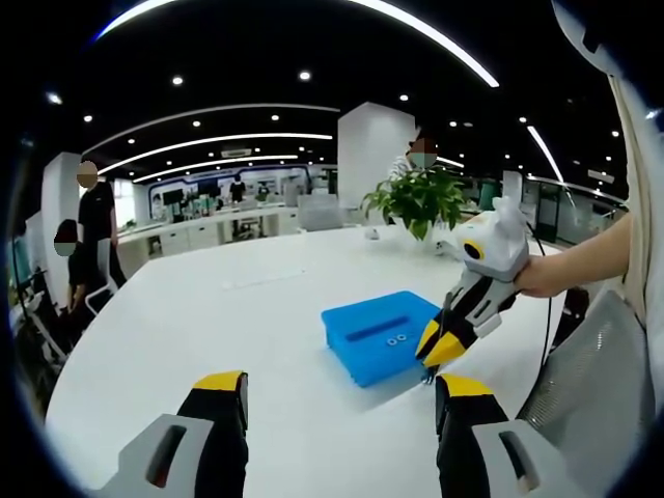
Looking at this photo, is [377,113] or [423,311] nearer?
[423,311]

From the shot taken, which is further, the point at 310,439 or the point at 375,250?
the point at 375,250

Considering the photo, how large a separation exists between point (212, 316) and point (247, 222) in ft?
14.703

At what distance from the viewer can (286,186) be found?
9.893 feet

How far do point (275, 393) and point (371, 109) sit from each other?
3.469m

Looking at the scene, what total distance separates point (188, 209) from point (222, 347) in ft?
17.208

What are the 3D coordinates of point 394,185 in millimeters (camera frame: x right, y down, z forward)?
(181, -310, 752)

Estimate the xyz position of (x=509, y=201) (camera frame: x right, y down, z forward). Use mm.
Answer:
(164, -68, 167)

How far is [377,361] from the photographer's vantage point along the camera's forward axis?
0.231m

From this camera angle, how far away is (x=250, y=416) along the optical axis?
0.626ft

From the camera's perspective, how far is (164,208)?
3631 millimetres

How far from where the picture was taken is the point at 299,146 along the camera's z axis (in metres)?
4.453

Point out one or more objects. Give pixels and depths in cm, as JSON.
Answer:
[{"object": "potted plant", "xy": [420, 198], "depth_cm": 66.4}]

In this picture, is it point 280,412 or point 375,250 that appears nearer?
point 280,412

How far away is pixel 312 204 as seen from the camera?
83.71 inches

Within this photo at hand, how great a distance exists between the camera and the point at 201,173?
401.1 cm

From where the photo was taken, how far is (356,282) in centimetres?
54.8

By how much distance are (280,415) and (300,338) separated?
0.149 metres
